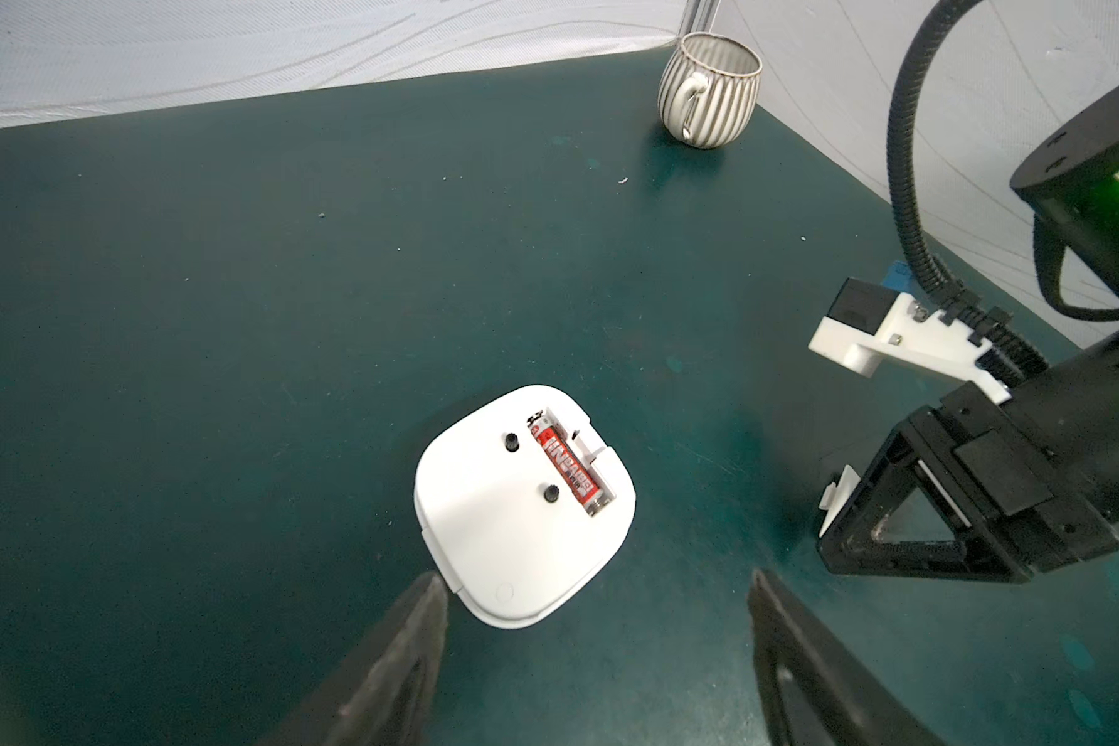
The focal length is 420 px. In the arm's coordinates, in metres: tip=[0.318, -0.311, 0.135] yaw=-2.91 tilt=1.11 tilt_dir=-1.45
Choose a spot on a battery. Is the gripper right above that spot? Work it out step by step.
Battery: pixel (546, 432)
Spot straight below the gripper: (541, 648)
Gap right in the picture ≈ -0.008 m
Gap up in the picture ≈ 0.082 m
Picture right, in the arm's axes = (cos(yaw), sin(yaw)) = (cos(-2.91), sin(-2.91)) = (-0.973, -0.230)
Picture up, in the arm's axes = (-sin(yaw), cos(yaw)) = (0.230, -0.973)
Move = gap right · picture right + gap up · picture up = -0.008 · (-0.973, -0.230) + 0.082 · (0.230, -0.973) = (0.027, -0.078) m
Target = tip + move = (0.318, -0.311) + (0.027, -0.078) = (0.345, -0.389) m
Length of the move = √(0.027² + (-0.078)²) = 0.083 m
Lined up (within 0.02 m)? 0.083 ≥ 0.02, so no
